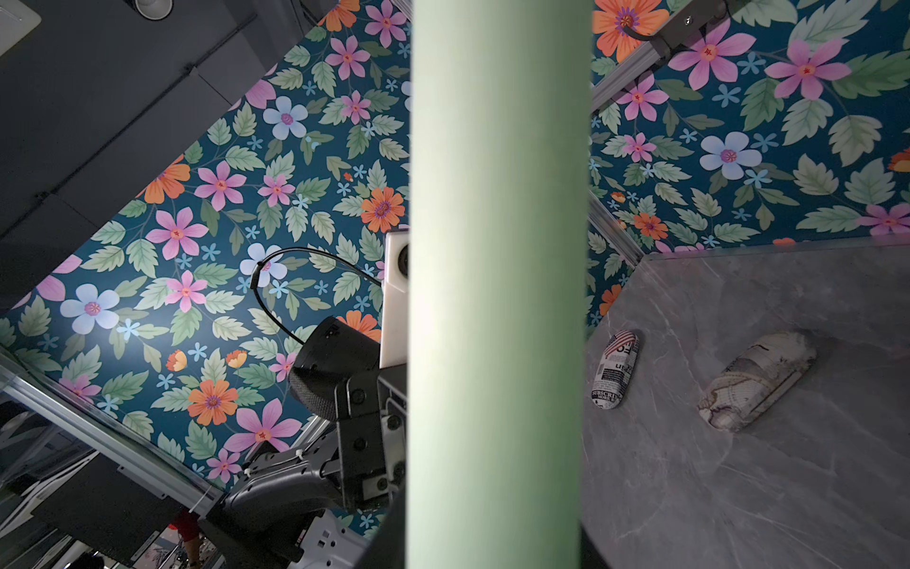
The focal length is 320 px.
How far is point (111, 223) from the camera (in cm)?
61.6
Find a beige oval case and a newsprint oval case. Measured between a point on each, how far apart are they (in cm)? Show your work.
Beige oval case: at (755, 381), depth ≈ 41.6 cm
Newsprint oval case: at (613, 369), depth ≈ 62.4 cm
Gap in the image plane ≈ 10.1 cm
Depth gap = 62.4 − 41.6 = 20.8 cm
Distance = √(gap in the image plane² + depth gap²) = √(10.1² + 20.8²) = 23.1 cm
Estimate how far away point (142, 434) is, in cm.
63.2
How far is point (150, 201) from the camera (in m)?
0.634
